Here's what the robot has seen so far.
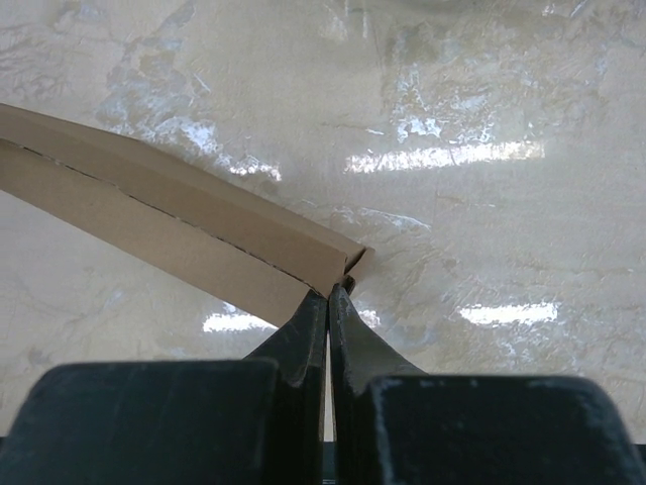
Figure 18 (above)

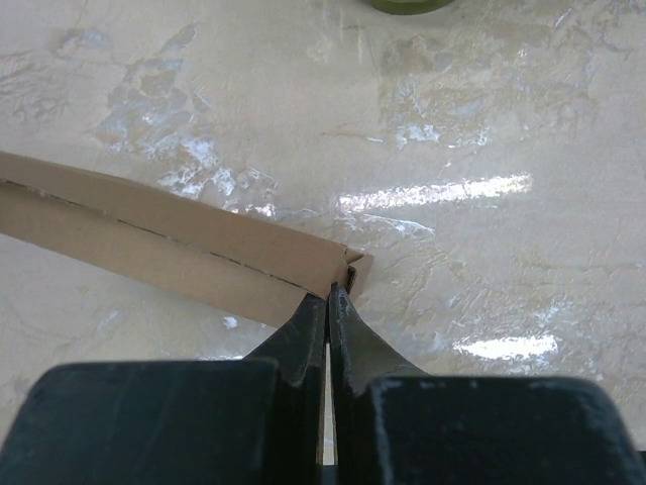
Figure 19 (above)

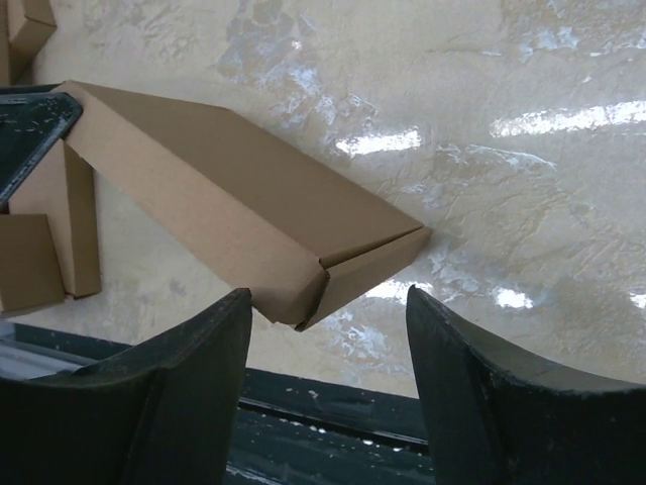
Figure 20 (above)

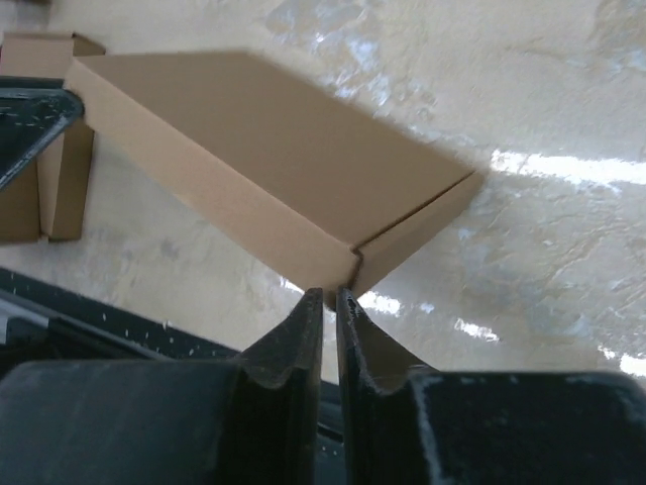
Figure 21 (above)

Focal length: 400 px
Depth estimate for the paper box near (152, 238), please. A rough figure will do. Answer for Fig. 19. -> 17 cm
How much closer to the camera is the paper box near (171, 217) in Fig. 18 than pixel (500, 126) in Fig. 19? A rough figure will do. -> 11 cm
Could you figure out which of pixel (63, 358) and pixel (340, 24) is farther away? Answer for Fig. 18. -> pixel (63, 358)
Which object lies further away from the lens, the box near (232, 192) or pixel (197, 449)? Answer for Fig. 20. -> the box near (232, 192)
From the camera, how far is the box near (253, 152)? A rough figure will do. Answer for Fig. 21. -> 18 cm
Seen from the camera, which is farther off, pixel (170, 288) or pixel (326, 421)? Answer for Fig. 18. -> pixel (170, 288)
